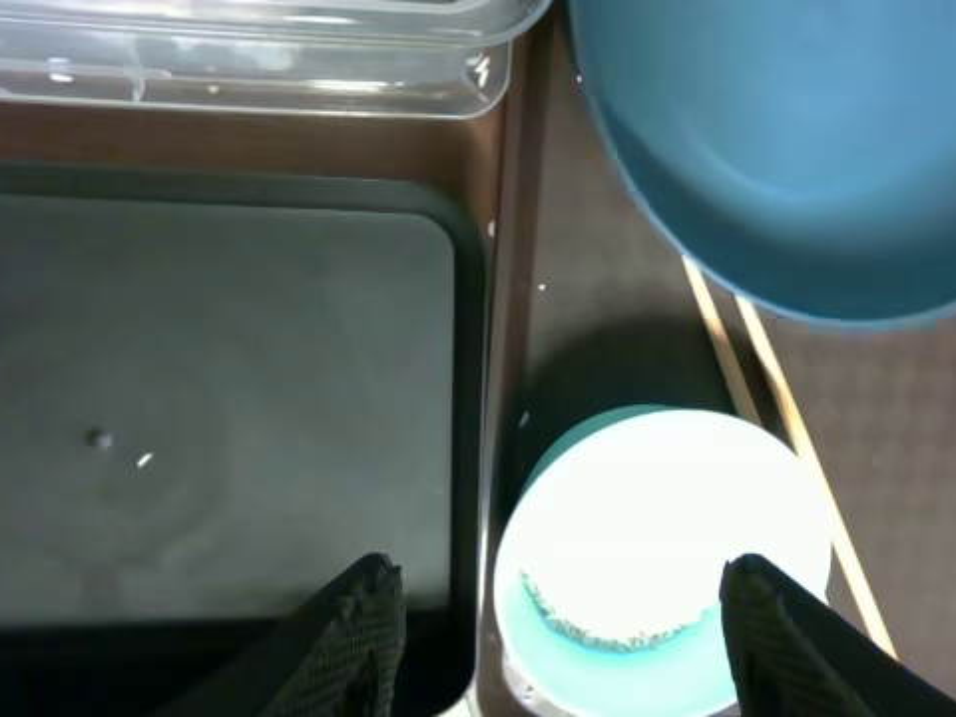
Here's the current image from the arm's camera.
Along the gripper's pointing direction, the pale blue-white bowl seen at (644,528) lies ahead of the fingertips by 137 mm.
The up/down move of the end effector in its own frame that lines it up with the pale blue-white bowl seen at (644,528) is 107 mm down.
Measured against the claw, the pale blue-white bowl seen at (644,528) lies right.
